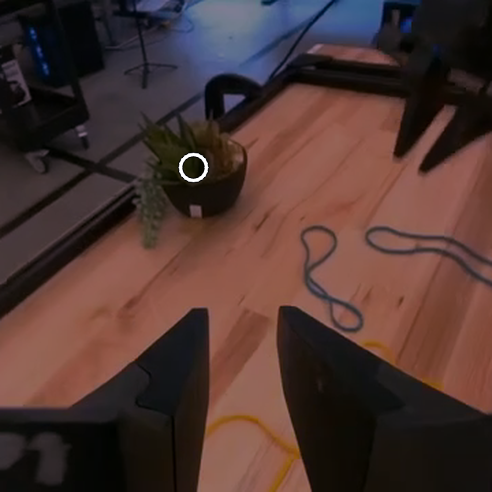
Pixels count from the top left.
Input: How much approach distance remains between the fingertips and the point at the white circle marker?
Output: 347 millimetres.
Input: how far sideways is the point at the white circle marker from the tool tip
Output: Left 25 millimetres.
